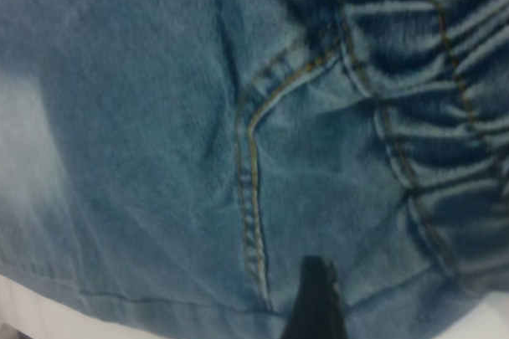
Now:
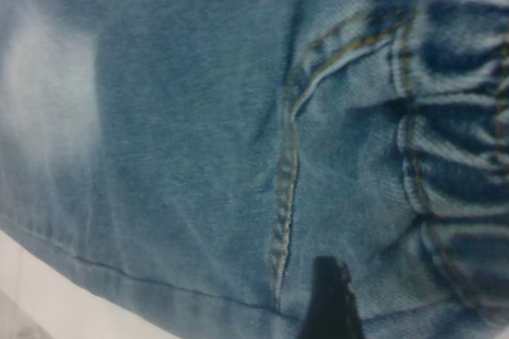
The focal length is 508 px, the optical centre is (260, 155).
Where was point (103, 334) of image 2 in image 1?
out of view
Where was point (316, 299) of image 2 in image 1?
on the gripper
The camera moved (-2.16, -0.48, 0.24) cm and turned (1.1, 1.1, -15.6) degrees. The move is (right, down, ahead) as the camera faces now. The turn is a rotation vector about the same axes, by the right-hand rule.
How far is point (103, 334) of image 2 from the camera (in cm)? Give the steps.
In image 1: out of view, so can't triangulate
Depth: about 31.9 cm
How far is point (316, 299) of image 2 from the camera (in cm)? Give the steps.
In image 1: it moves with the camera, so can't triangulate
Depth: about 10.2 cm
